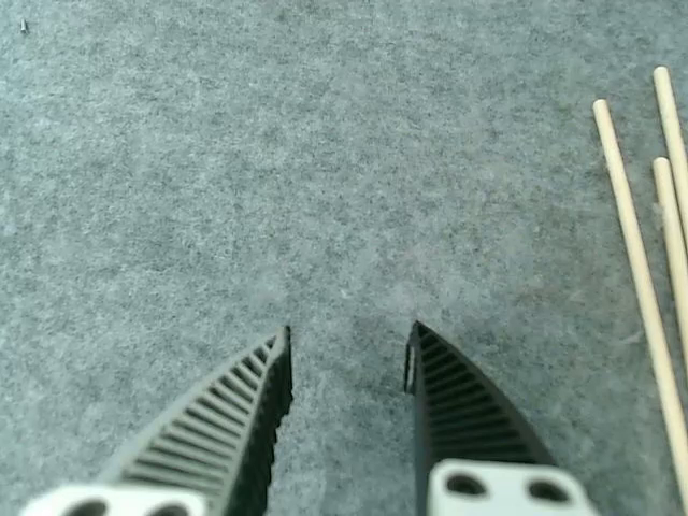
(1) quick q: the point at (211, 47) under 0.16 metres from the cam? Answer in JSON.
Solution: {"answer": false}
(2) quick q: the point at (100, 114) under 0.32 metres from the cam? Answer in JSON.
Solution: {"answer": true}
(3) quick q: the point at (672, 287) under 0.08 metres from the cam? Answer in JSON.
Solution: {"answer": false}
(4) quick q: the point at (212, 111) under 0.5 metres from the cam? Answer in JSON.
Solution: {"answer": true}
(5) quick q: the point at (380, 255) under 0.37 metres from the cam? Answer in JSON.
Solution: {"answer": true}
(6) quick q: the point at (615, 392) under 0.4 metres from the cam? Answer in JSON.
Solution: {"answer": true}
